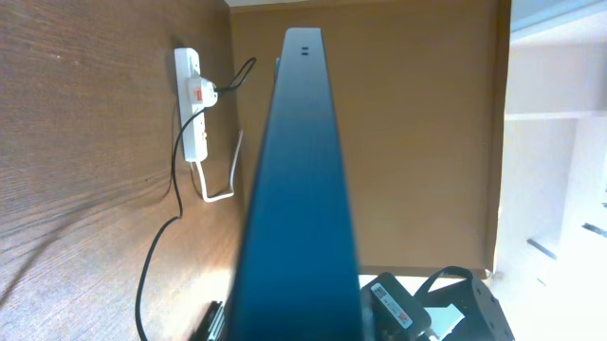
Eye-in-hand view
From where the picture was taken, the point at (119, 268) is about 37.9 centimeters away.
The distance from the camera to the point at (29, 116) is 26.6 centimeters.
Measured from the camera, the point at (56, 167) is 29.2 centimeters away.
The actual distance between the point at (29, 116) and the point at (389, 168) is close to 84.3 centimeters.
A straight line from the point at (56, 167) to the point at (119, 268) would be 15.3 centimeters long.
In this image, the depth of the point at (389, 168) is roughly 94.4 centimeters.
